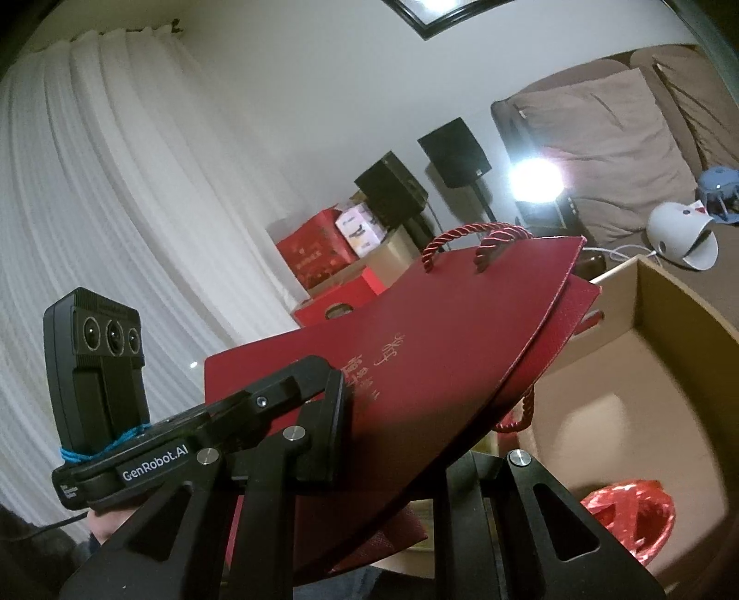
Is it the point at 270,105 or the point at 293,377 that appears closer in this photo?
the point at 293,377

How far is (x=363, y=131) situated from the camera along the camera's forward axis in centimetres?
108.9

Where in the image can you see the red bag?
[439, 333]

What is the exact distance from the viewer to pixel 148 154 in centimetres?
64.3

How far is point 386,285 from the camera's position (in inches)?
38.52

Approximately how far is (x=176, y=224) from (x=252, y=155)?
657 mm

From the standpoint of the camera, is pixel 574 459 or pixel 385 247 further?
pixel 385 247

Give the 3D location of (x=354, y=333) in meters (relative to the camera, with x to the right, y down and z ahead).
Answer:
(-0.004, 0.017, 0.157)

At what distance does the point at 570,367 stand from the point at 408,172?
0.863 m

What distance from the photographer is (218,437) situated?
9.0 cm

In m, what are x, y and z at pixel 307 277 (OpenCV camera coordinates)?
(-0.205, -0.096, 1.045)

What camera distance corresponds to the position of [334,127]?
1.113 meters

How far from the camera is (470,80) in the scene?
0.806 meters

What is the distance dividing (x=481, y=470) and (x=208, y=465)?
7.8cm

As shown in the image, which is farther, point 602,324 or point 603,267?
point 603,267

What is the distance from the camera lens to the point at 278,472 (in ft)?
0.203

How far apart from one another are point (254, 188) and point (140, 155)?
0.547 metres

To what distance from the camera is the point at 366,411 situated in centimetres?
9.9
